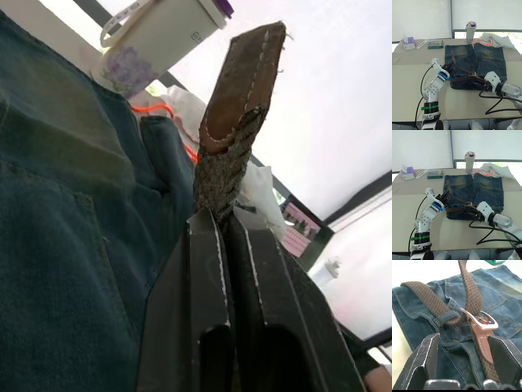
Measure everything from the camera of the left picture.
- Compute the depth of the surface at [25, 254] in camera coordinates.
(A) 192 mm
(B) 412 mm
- A
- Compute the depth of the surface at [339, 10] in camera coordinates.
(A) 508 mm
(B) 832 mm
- B
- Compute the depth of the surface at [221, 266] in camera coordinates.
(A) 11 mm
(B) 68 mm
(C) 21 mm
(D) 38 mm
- B
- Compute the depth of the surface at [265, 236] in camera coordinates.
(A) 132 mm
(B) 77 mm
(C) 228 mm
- B
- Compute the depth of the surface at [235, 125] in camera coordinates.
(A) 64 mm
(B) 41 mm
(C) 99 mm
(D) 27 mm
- C
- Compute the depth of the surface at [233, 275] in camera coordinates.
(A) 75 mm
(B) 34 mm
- A
